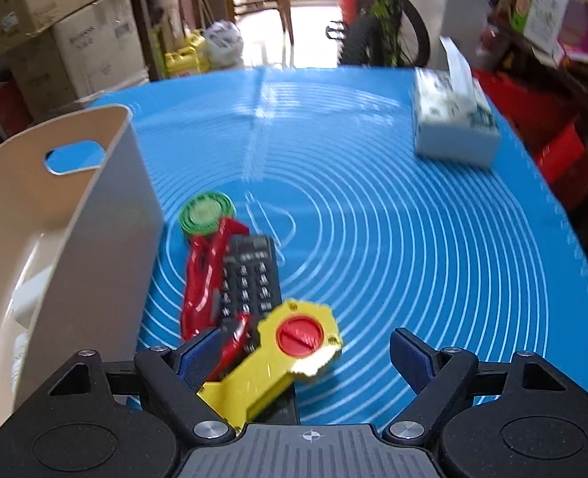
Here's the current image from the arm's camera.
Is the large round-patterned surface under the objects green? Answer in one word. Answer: No
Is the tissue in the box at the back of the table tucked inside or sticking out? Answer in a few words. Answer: Sticking out
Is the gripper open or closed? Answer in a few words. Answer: It is open
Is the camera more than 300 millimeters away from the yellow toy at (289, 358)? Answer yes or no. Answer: no
